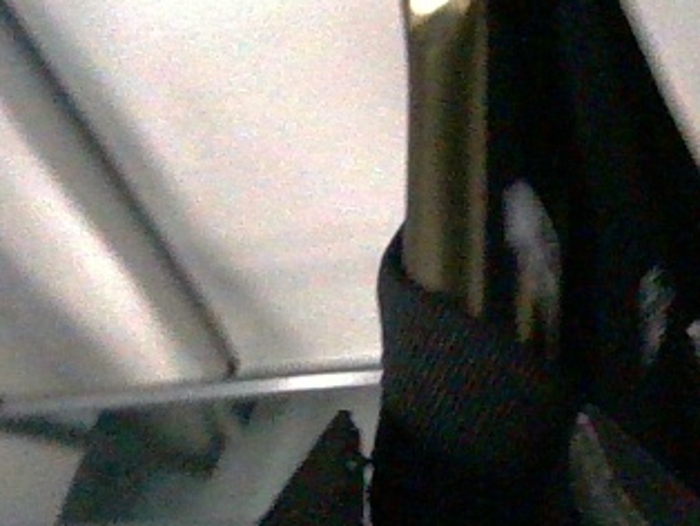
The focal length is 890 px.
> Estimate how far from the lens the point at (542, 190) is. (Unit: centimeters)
10.5 cm
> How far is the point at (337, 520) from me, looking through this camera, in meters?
0.080 m
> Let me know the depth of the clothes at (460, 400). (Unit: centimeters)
9.0 cm
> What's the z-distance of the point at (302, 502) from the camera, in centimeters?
8.1 cm
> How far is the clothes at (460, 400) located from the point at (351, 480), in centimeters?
1.5 cm
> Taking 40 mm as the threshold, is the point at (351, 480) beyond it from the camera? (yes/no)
Yes
